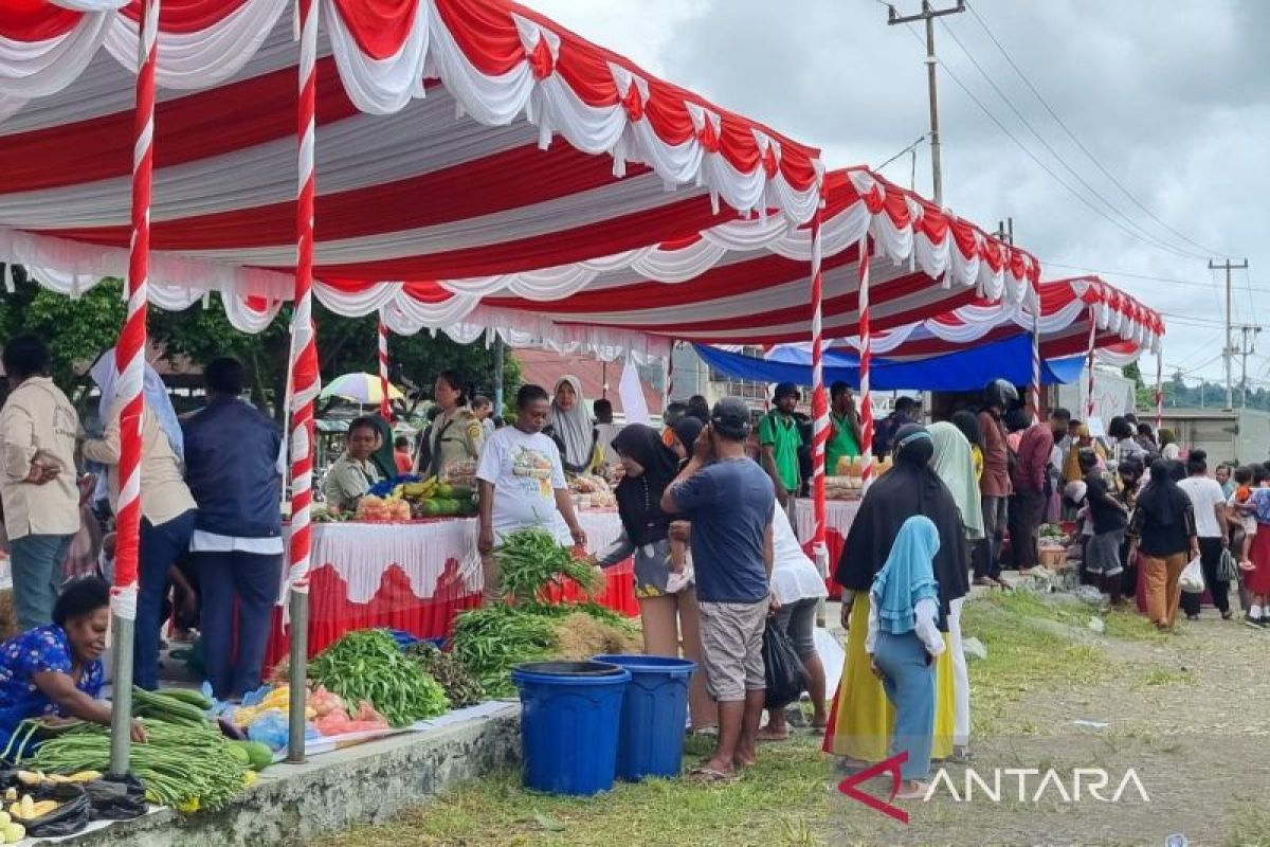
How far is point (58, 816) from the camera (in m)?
3.990
